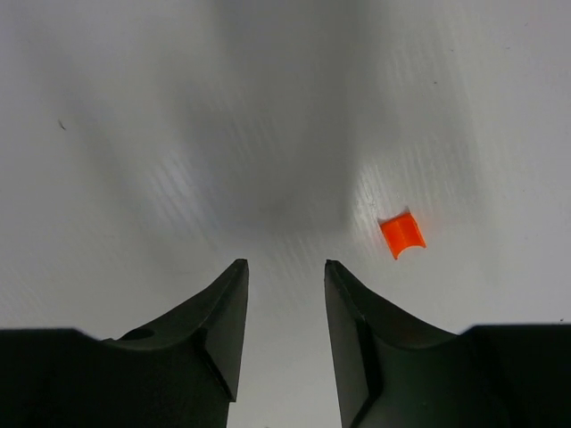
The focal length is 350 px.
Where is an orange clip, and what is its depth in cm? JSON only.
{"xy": [401, 231], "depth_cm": 16.6}
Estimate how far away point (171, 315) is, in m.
0.089
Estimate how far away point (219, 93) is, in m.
0.146
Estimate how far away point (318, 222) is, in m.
0.168
